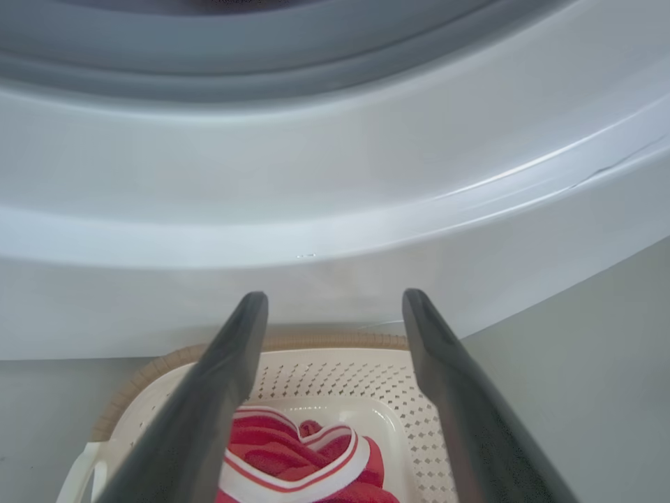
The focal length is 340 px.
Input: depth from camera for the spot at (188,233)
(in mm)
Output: 170
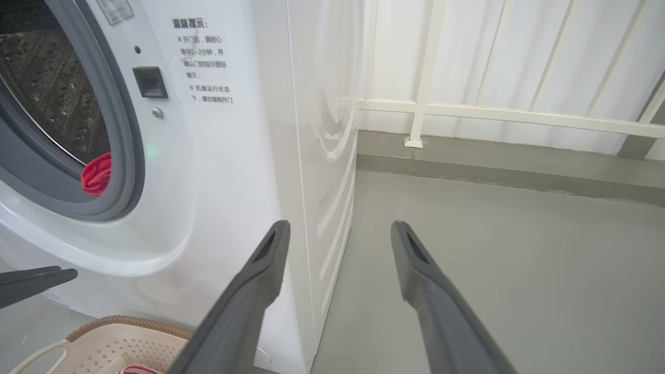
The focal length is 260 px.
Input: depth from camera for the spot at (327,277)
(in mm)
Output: 418
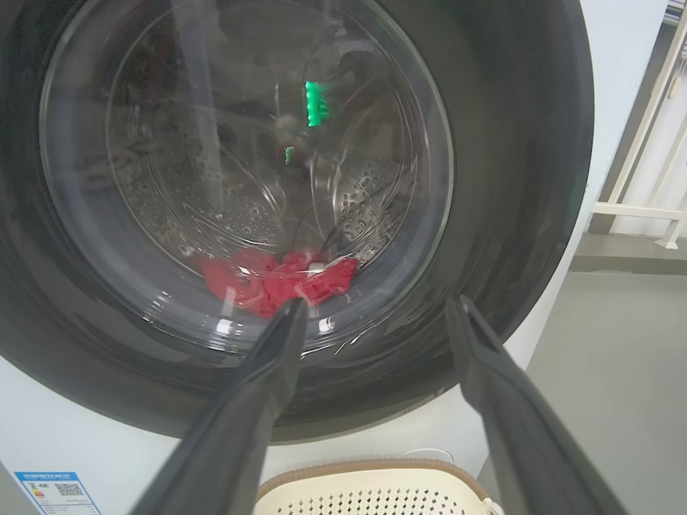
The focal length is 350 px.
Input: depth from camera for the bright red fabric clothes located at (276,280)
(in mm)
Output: 378
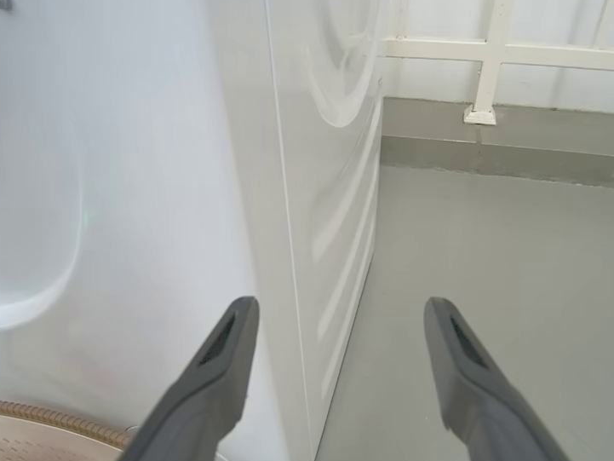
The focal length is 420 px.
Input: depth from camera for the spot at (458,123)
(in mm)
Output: 901
